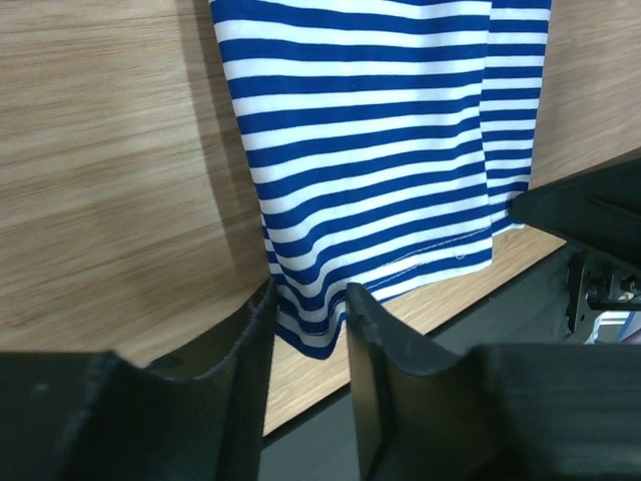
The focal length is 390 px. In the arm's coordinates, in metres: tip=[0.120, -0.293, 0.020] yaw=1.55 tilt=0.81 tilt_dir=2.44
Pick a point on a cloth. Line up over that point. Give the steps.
Cloth: at (386, 112)
Where the gripper would land: (312, 290)
Offset right in the image ~ 0.031 m
Offset up in the image ~ 0.065 m
Image right, in the arm's axes = (cos(yaw), sin(yaw)) = (cos(1.55), sin(1.55)) = (0.021, 1.000)
Image up, in the arm's axes = (-sin(yaw), cos(yaw)) = (-1.000, 0.021)
Move = offset right * image right + offset up * image up = 0.031 * (0.021, 1.000) + 0.065 * (-1.000, 0.021) = (-0.064, 0.032) m
Target = tip + move = (0.120, -0.293) + (-0.064, 0.032) = (0.056, -0.261) m
Distance to move = sqrt((-0.064)**2 + 0.032**2) = 0.072 m
Lined up to begin with (within 0.02 m)? 0.072 >= 0.02, so no
